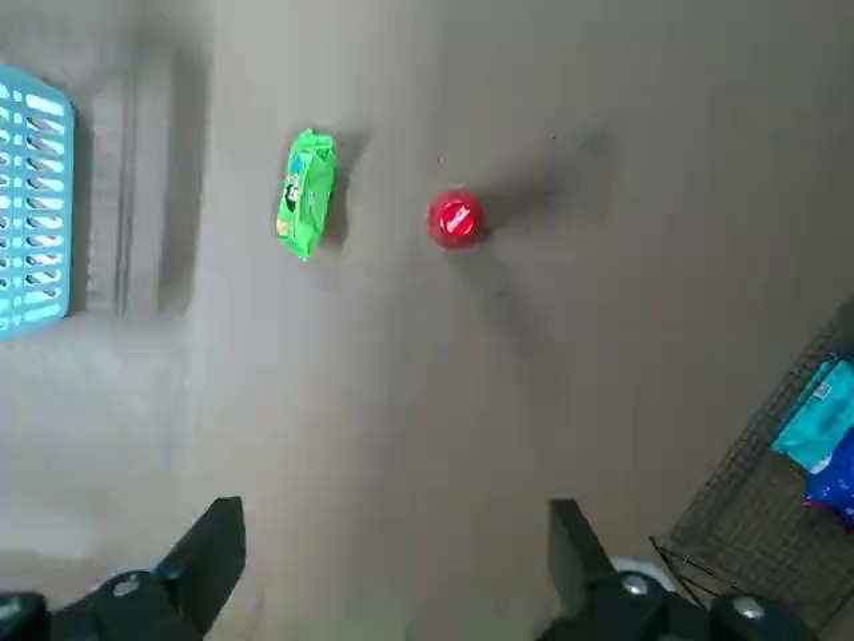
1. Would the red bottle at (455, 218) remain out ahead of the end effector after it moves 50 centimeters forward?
No
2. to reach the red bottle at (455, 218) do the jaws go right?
Yes
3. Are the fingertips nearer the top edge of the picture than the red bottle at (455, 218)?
No.
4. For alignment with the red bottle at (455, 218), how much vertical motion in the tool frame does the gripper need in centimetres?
Jog 10.4 centimeters up.
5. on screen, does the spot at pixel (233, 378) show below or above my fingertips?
In the picture, the spot at pixel (233, 378) is above the fingertips.
